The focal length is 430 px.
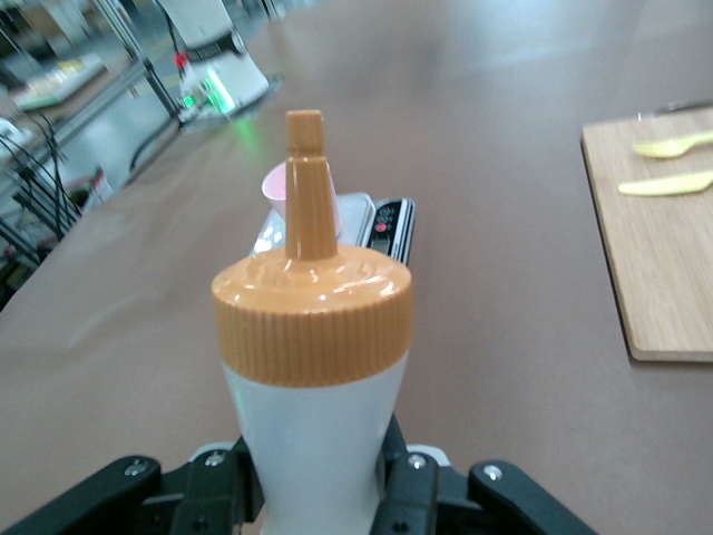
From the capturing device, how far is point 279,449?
0.329 ft

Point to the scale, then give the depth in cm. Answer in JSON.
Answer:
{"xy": [373, 223], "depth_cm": 53.3}

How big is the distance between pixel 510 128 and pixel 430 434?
17.98 inches

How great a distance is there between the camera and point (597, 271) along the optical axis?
41.7cm

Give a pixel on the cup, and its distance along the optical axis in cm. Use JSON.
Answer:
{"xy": [275, 184], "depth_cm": 47.1}

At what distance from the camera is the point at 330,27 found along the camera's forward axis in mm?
1196

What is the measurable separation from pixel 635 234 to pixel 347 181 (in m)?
0.386

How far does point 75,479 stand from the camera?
43.5 cm

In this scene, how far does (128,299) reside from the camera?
24.21 inches

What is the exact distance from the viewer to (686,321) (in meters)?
0.344

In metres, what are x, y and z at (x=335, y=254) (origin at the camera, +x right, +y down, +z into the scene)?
(-0.006, -0.004, 0.109)

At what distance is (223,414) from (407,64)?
754 mm

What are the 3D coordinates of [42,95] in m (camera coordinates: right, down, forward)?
(-1.150, -0.633, 1.553)

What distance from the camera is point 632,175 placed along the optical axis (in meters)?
0.464

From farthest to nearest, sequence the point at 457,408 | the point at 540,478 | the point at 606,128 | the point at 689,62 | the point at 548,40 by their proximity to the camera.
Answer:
the point at 548,40 > the point at 689,62 > the point at 606,128 > the point at 457,408 > the point at 540,478

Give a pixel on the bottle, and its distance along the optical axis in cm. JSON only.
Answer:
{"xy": [315, 379], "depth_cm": 8.9}

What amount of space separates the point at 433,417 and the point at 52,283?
2.204ft

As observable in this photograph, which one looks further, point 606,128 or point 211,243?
point 211,243

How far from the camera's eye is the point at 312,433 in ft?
0.312
